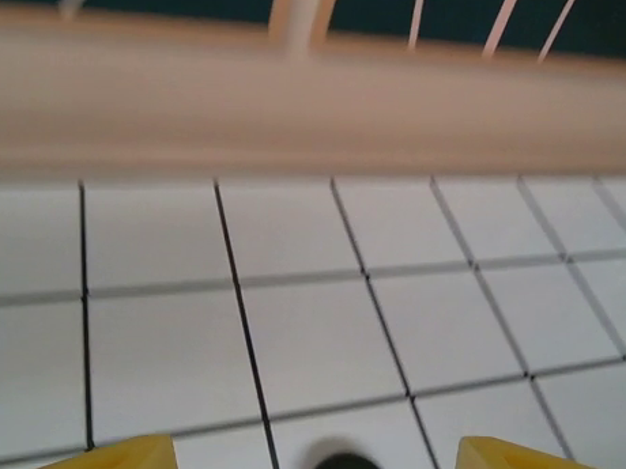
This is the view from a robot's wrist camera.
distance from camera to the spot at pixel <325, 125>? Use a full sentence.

In this image, the depth of the spot at pixel <325, 125> is roughly 46.6 centimetres.

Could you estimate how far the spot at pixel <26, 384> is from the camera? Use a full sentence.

The camera sees the spot at pixel <26, 384> at a depth of 29.9 centimetres.

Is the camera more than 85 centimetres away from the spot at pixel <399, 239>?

No

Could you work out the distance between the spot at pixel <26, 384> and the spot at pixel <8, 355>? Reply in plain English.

Straight-line distance, the spot at pixel <26, 384> to the spot at pixel <8, 355>: 2.2 centimetres.

